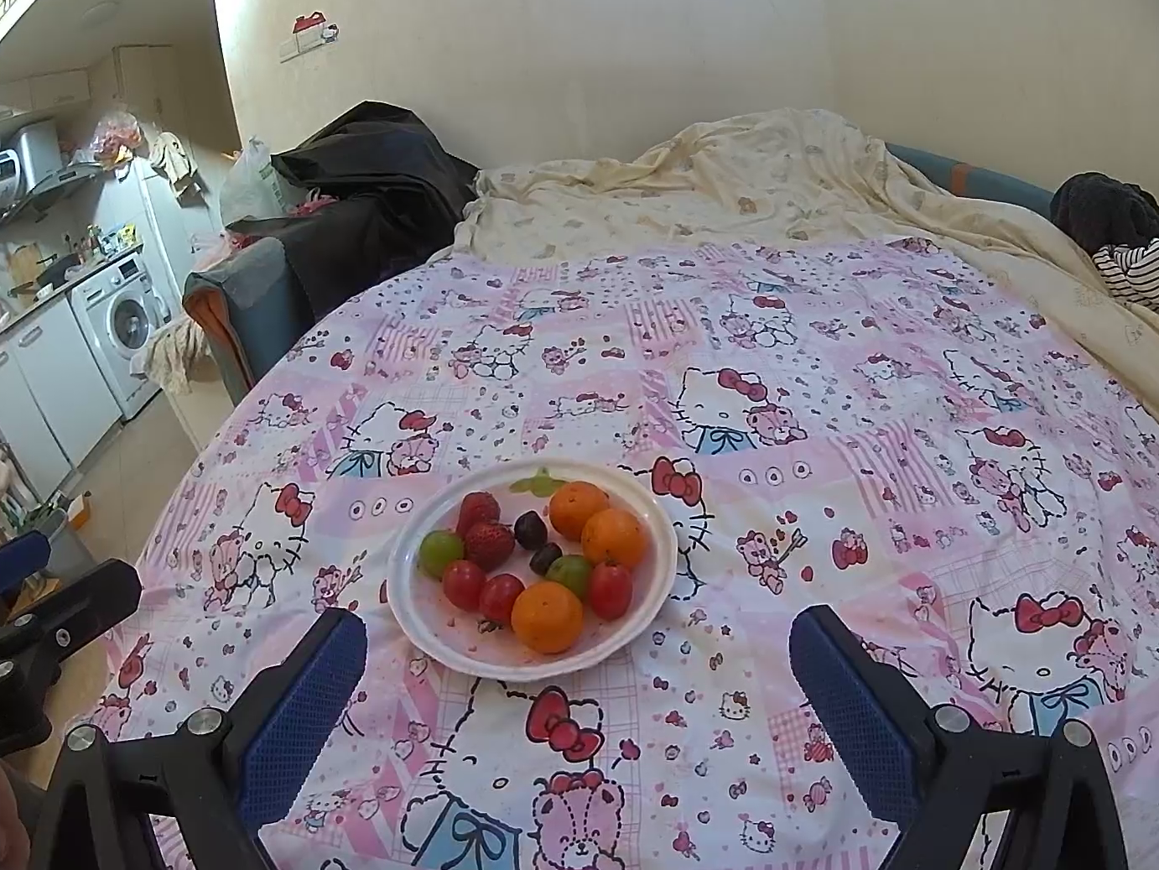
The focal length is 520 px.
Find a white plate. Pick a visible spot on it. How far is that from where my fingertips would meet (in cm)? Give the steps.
Where the fingertips would meet: pixel (581, 606), depth: about 12.9 cm
White plate: pixel (451, 634), depth: about 31.7 cm
Forward = object depth - fingertip depth = 31.7 - 12.9 = 18.8 cm
Right of the fingertips: about -8.3 cm
Down from the fingertips: about 7.5 cm
Distance = sqrt(forward^2 + right^2 + down^2) = sqrt(18.8^2 + (-8.3)^2 + 7.5^2) = 21.9 cm
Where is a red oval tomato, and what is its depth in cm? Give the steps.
Pixel: (609, 581)
Opposite edges: (610, 561), (610, 620)
Size in pixels = 620 - 561 = 59 px
Physical size: about 3.7 cm
Depth = focal length * physical size / size in pixels = 520 * 3.7 / 59 = 32.6 cm
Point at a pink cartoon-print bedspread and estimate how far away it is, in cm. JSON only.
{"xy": [860, 430], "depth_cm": 39.6}
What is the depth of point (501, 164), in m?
1.480
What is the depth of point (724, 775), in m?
0.215
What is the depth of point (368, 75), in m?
1.227
